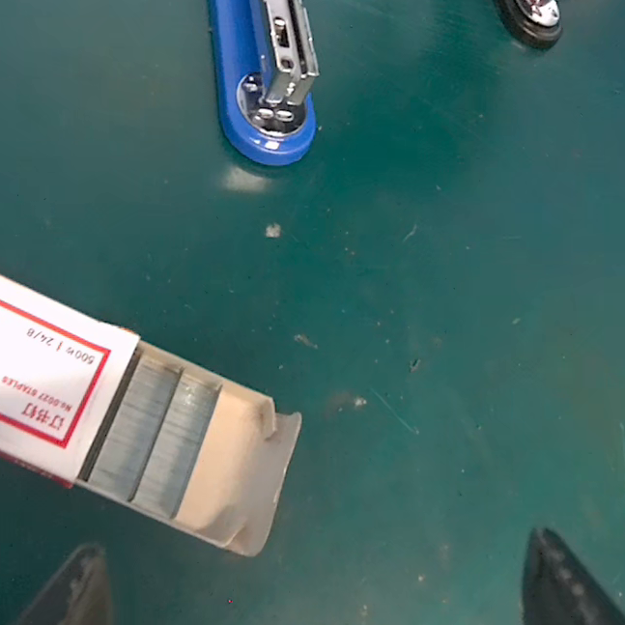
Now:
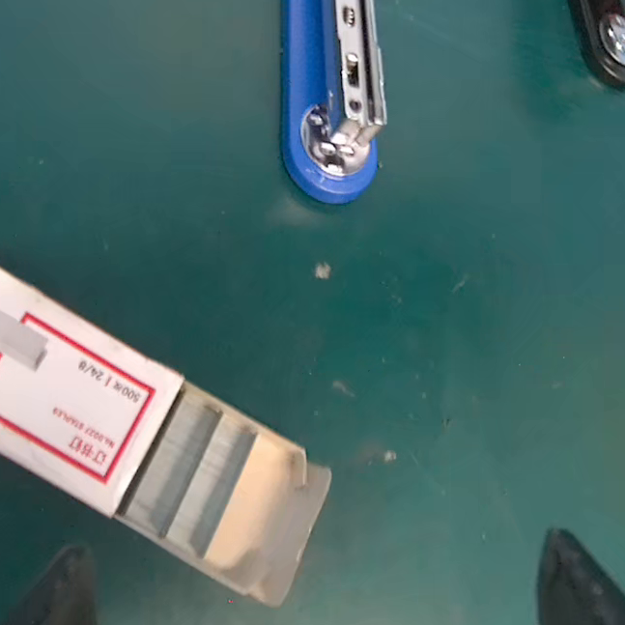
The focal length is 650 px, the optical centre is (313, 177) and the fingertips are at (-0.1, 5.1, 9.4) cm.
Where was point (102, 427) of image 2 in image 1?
[57, 392]
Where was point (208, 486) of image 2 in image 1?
[174, 446]
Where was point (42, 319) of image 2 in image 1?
out of view
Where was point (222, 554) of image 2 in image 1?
[196, 514]
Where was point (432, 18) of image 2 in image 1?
out of view
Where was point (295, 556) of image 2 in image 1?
[270, 504]
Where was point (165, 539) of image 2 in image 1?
[134, 502]
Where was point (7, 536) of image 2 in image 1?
out of view
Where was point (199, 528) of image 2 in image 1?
[169, 489]
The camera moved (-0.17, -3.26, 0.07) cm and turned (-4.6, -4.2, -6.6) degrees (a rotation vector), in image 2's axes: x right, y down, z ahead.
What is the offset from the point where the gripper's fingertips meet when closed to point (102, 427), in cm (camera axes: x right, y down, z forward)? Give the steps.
In image 1: (57, 392)
Lens distortion: small
With the camera's turn undone = (57, 392) rotated by (4.6, 4.2, 6.6) degrees = (96, 304)
Disparity in y = 304 - 427 = -123 px
Pixels from centre = 304 - 177 = 127 px
Depth = (focal length · move down - pixels from centre · move ahead) / disparity = (650 · (-3.26) - 127 · 0.07) / (-123) = (-2119 - 8.89) / (-123) = -2127.89 / (-123) = 17.3 cm
Right of the camera ≈ -5.6 cm
Down from the camera ≈ 6.2 cm
From the fingertips = (right, down, depth) - fingertips = (-5.6, 6.2, 17.3) - (-0.1, 5.1, 9.4) = (-5.5, 1.1, 7.9) cm
If I closed now, would that point be between the fingertips? no
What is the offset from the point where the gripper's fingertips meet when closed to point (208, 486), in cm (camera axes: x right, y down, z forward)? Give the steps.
In image 1: (174, 446)
Lens distortion: small
With the camera's turn undone = (174, 446) rotated by (4.6, 4.2, 6.6) degrees = (201, 369)
Disparity in y = 369 - 486 = -117 px
Pixels from centre = 369 - 177 = 192 px
Depth = (focal length · move down - pixels from centre · move ahead) / disparity = (650 · (-3.26) - 192 · 0.07) / (-117) = (-2119 - 13.44) / (-117) = -2132.44 / (-117) = 18.2 cm
Right of the camera ≈ -2.9 cm
Down from the camera ≈ 8.0 cm
From the fingertips = (right, down, depth) - fingertips = (-2.9, 8.0, 18.2) - (-0.1, 5.1, 9.4) = (-2.8, 2.9, 8.8) cm
If I closed now, would that point be between the fingertips? no
